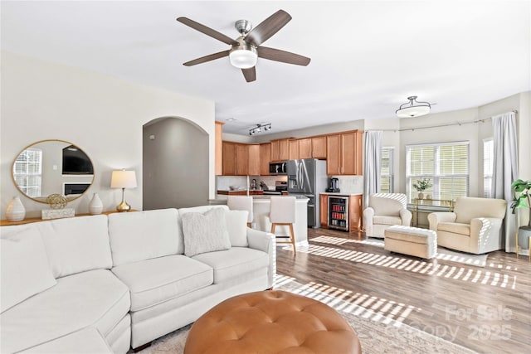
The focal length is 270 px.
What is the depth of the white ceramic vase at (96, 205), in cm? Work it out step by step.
Edges: (95, 193), (95, 214)
Physical size ~ 28.8 cm
Size in pixels = 214 - 193 = 21 px
Distance = focal length * physical size / size in pixels = 270 * 28.8 / 21 = 370.3 cm
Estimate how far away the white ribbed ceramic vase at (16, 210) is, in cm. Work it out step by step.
Edges: (15, 196), (15, 222)
Physical size ~ 28.4 cm
Size in pixels = 222 - 196 = 26 px
Distance = focal length * physical size / size in pixels = 270 * 28.4 / 26 = 294.9 cm
